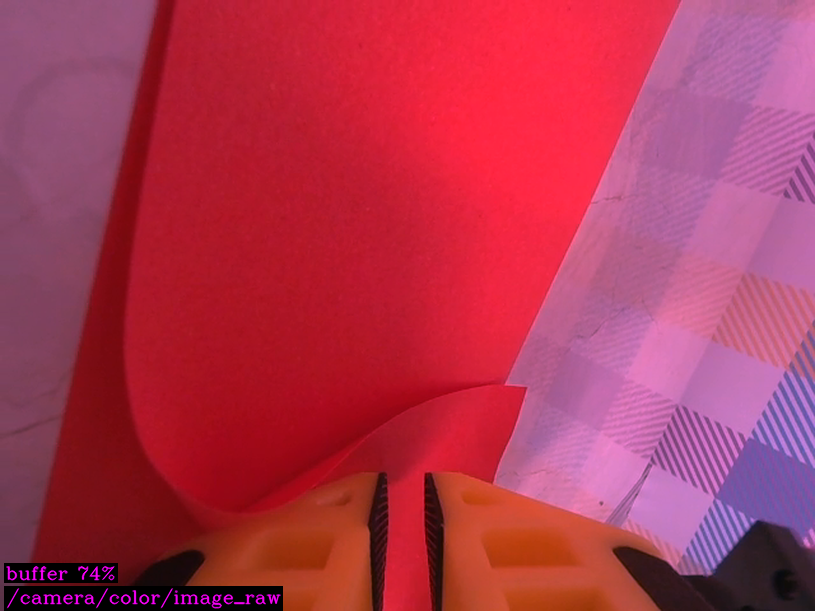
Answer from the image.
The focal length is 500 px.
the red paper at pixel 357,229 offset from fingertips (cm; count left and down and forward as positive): (0.7, -5.2, -0.4)
